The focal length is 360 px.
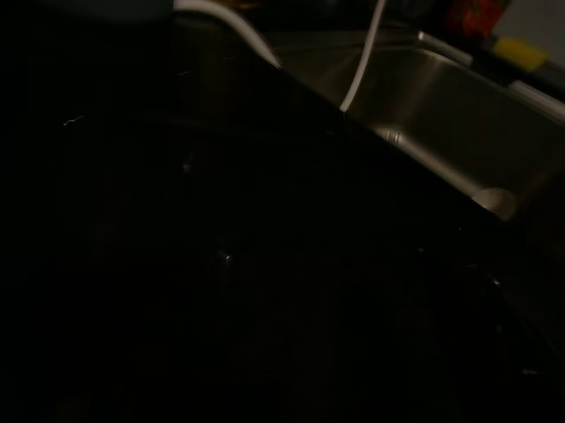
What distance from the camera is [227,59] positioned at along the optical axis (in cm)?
26.7

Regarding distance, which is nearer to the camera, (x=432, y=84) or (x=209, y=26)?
(x=209, y=26)

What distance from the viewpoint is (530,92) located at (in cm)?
47.0

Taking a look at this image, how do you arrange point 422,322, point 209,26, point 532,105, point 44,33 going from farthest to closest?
point 532,105 → point 209,26 → point 44,33 → point 422,322

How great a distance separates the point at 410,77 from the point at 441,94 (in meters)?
0.053

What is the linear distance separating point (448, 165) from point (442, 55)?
0.512ft

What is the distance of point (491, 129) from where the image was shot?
500 millimetres

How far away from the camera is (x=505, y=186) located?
0.508 m

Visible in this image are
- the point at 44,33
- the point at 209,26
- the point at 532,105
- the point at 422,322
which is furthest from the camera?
the point at 532,105

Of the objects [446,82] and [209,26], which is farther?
[446,82]

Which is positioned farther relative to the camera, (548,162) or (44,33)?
(548,162)

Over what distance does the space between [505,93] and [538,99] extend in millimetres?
38

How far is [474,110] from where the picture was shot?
50.5 centimetres

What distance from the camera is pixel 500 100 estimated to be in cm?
48.7

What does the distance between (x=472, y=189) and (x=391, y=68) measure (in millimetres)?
212

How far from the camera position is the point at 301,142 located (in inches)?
8.00

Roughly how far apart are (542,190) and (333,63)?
0.328 meters

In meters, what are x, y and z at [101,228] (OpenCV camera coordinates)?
(-0.052, 0.004, 0.101)

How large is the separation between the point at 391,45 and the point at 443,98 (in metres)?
0.116

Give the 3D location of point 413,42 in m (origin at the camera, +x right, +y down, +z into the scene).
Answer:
(0.173, -0.232, 0.485)

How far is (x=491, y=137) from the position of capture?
502 mm

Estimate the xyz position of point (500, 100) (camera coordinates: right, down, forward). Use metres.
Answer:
(0.292, -0.155, 0.487)

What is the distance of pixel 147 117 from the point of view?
0.171m
